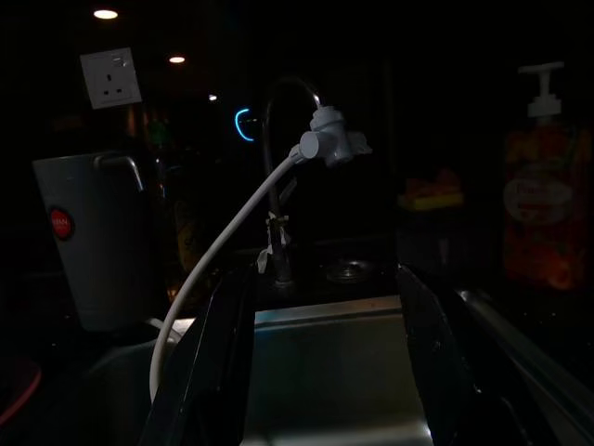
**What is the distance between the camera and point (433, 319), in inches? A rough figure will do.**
3 in

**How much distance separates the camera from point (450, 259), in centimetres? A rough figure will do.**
55 cm

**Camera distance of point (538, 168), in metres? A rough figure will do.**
0.45 m

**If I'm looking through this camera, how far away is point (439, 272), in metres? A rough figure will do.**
0.56 m

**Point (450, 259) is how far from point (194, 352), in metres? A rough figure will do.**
0.54 m

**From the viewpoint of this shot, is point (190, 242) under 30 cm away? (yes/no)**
No

